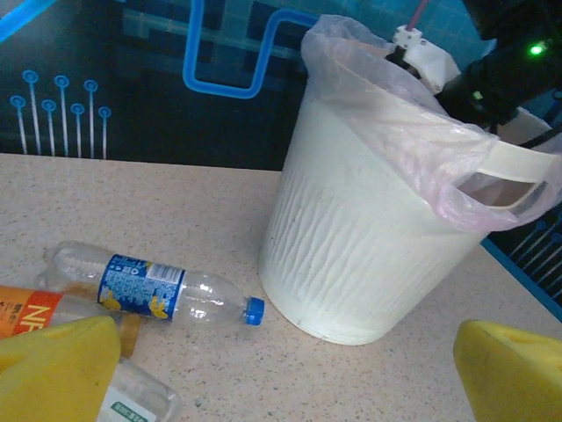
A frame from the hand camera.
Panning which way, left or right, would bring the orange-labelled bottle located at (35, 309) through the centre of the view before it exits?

left

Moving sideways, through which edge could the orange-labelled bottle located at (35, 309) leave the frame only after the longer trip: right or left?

right

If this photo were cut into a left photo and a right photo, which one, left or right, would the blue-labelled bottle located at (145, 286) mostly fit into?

left

